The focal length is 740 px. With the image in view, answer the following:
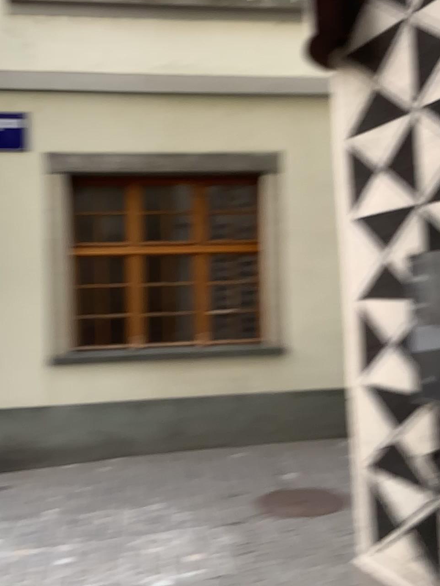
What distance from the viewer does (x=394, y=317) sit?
83.1 inches

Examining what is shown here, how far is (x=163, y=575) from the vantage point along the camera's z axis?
4436 mm

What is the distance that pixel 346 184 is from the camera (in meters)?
2.32

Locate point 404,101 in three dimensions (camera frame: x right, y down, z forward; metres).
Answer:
(0.52, -0.53, 2.02)

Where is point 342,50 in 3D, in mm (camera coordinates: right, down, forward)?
(395, -783, 2340)

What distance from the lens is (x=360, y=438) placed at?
228 cm

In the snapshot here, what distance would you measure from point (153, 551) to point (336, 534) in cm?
119

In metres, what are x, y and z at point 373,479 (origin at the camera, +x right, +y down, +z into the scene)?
(0.47, 0.56, 2.24)

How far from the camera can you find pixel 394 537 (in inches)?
86.1

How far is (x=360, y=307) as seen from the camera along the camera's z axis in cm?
228

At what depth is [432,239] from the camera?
193cm

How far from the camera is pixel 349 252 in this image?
2.40m

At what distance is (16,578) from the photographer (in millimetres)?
4550
